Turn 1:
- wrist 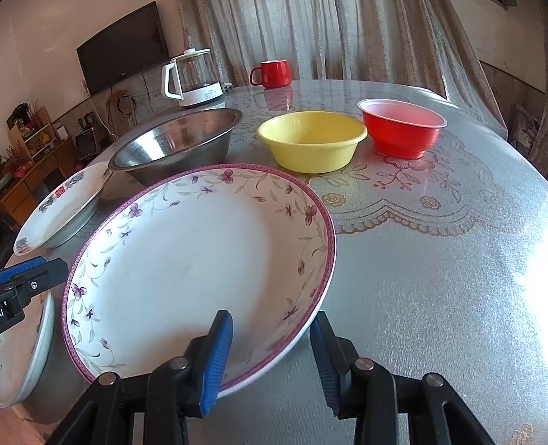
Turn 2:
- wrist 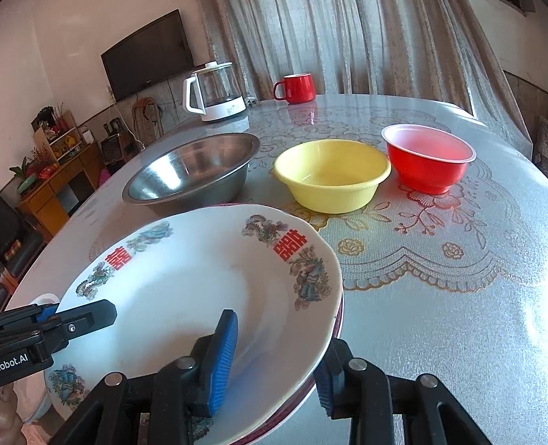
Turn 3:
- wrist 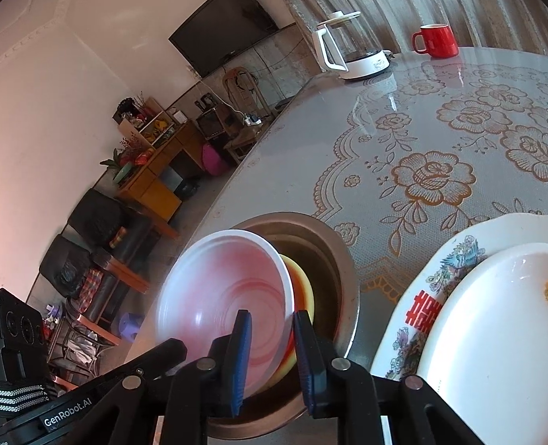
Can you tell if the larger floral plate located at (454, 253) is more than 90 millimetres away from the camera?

Yep.

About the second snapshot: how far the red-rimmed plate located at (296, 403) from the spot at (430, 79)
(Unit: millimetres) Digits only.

1828

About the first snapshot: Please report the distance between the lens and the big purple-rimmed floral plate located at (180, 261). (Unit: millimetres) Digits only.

168

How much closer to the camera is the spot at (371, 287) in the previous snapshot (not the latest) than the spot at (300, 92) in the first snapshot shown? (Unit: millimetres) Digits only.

400

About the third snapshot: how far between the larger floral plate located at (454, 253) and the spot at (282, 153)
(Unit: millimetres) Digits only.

332

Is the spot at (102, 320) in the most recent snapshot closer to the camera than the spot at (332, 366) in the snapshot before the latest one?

Nope.

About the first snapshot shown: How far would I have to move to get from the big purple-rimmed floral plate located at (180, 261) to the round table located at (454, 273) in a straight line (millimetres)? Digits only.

200

